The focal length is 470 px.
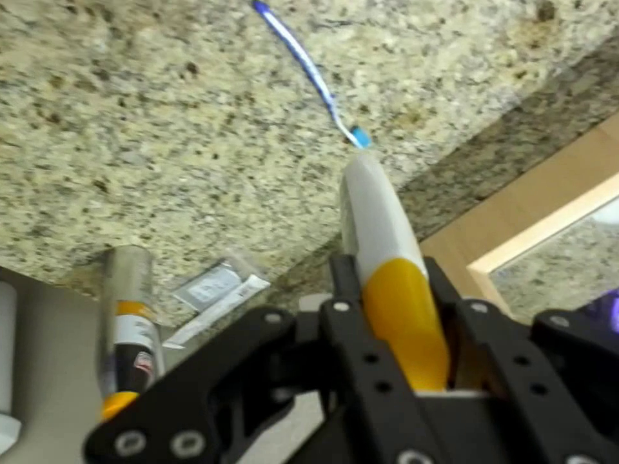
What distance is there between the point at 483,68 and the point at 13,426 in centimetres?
102.5

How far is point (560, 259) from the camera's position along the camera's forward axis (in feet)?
2.361

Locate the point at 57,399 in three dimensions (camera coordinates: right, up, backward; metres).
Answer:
(-0.551, -0.367, -1.021)

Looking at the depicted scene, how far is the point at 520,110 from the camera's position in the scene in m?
0.504

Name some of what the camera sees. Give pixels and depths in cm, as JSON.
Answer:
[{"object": "counter", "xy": [82, 148], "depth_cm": 42.7}, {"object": "toothbrush", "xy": [307, 66], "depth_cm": 41.4}, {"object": "white bottle", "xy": [375, 212], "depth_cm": 16.5}]

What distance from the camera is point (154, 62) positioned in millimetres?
386

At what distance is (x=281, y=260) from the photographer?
1.967ft

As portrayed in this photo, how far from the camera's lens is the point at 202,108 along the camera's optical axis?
0.426 meters

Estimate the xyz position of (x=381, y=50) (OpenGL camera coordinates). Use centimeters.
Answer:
(6.4, 16.3, -42.6)

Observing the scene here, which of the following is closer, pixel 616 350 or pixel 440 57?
pixel 616 350

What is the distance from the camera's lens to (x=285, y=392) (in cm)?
11.9

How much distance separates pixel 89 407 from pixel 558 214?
0.984 meters

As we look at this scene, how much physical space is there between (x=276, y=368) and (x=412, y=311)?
0.041 m

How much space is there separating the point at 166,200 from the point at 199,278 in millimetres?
133

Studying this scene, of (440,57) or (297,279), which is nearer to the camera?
(440,57)

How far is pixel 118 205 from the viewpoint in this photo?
1.578ft

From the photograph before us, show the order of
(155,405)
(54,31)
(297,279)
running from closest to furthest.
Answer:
(155,405), (54,31), (297,279)

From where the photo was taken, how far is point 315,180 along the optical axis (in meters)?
0.518
